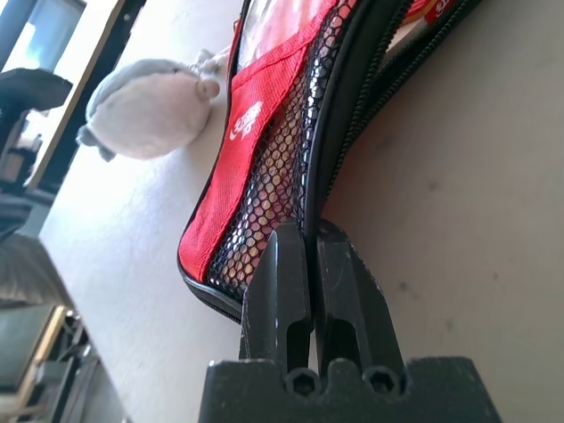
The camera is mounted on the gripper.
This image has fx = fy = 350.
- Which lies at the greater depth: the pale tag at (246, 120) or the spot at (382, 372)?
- The pale tag at (246, 120)
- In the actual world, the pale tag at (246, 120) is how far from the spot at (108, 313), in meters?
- 0.213 m
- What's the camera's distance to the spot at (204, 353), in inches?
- 6.9 in
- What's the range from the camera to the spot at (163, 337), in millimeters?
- 209 mm
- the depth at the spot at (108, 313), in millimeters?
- 283 mm
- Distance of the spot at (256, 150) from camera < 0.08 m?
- No
